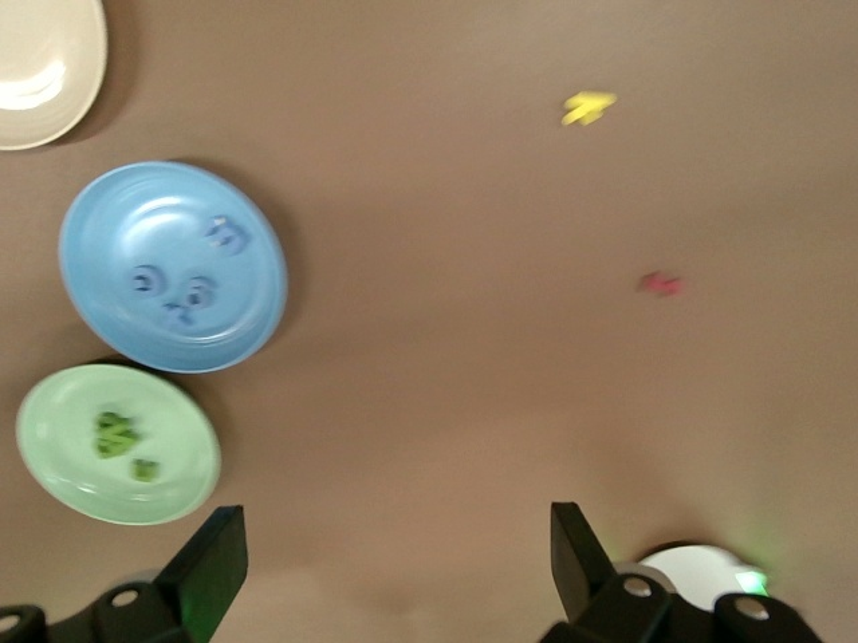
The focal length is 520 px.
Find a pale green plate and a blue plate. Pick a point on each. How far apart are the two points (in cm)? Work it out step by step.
Pale green plate: pixel (58, 414), depth ~ 53.7 cm
Blue plate: pixel (174, 267), depth ~ 48.7 cm
Difference across the image ~ 21.0 cm
Depth difference = 53.7 - 48.7 = 5.0 cm
Straight-line distance = sqrt(difference across the image**2 + depth difference**2) = sqrt(21.0**2 + 5.0**2) = 21.6 cm
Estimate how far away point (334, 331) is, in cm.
52.0
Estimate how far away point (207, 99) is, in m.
0.438
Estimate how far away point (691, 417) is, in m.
0.566
